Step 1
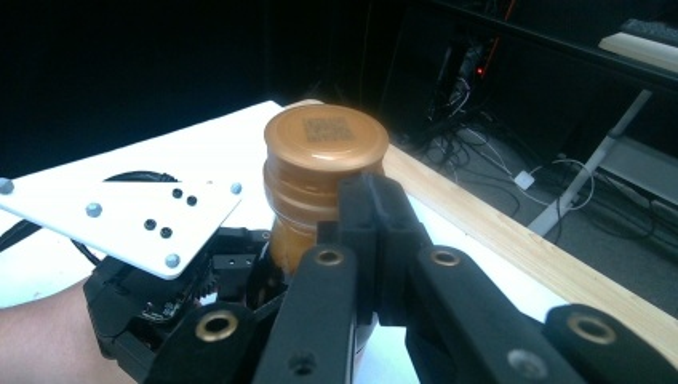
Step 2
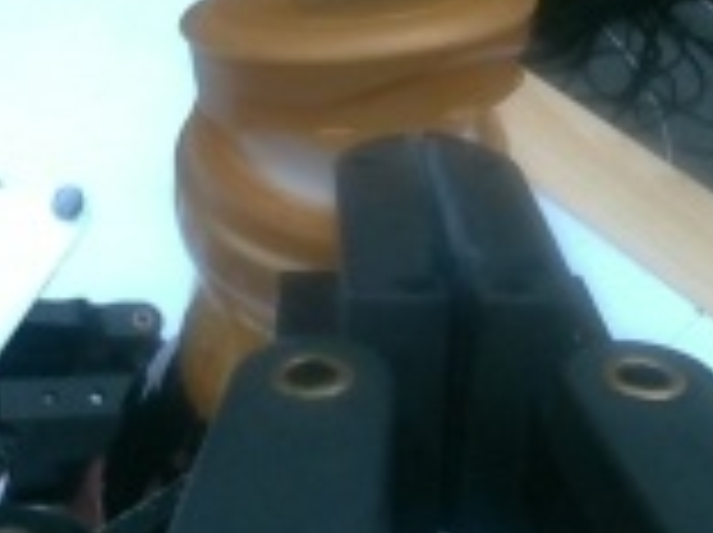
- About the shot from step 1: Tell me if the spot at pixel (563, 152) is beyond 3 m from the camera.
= no
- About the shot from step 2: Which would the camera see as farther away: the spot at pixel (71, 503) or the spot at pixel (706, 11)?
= spot at pixel (706, 11)
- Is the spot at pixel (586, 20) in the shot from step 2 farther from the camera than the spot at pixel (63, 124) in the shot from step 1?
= yes
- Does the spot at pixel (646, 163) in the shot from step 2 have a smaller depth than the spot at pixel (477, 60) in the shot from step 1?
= yes
